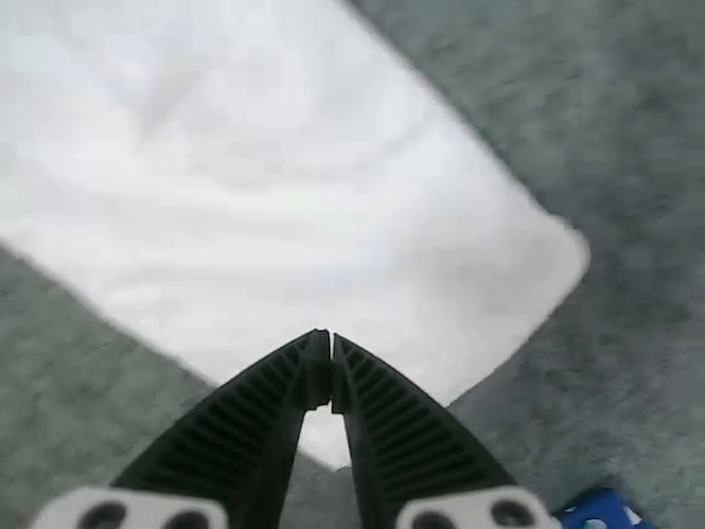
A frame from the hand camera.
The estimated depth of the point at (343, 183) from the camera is 19.3 centimeters.
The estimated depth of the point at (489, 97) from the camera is 18.8 centimeters.
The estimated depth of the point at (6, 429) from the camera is 21.5 centimeters.
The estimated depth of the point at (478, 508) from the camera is 7.4 centimeters.
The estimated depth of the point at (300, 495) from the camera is 23.9 centimeters.
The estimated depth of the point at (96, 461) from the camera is 22.4 centimeters.
